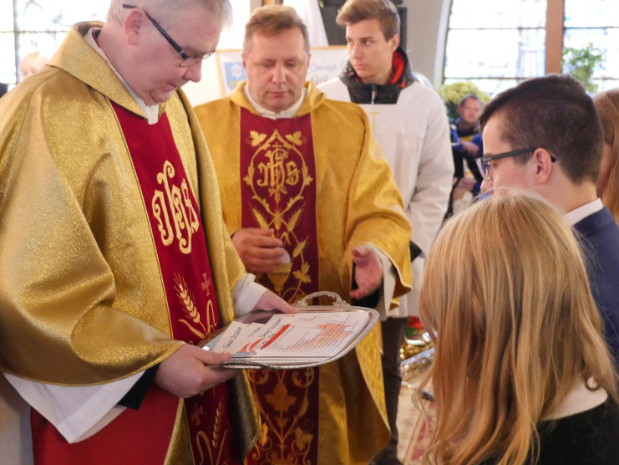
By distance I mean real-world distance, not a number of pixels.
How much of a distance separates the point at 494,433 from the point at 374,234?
1.29 metres

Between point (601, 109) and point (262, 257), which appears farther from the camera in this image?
point (262, 257)

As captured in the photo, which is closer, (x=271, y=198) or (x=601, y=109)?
(x=601, y=109)

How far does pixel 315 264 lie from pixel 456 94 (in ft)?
21.4

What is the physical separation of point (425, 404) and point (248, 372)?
187cm

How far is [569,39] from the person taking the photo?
11.8 m

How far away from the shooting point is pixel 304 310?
201cm

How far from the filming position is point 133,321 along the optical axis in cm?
160

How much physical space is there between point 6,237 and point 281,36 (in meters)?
1.25

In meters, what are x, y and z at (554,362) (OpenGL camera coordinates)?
(0.37, -0.20, -1.23)

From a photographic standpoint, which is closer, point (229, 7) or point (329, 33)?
point (229, 7)

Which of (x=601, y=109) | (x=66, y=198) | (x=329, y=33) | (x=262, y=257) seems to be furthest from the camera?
(x=329, y=33)

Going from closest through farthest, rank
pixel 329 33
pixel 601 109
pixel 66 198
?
pixel 66 198 → pixel 601 109 → pixel 329 33

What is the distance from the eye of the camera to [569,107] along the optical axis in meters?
1.69

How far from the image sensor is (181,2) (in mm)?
1686

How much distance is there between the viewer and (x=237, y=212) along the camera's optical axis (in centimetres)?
264

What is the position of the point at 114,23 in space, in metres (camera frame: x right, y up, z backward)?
(-0.43, 0.46, -1.73)

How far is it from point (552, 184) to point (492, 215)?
461mm

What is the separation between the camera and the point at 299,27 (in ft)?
8.30

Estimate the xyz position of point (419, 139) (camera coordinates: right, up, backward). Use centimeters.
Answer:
(47, 40, -339)

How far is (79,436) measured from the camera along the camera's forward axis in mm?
1577

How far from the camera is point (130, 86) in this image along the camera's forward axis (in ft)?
5.87

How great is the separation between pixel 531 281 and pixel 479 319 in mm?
98
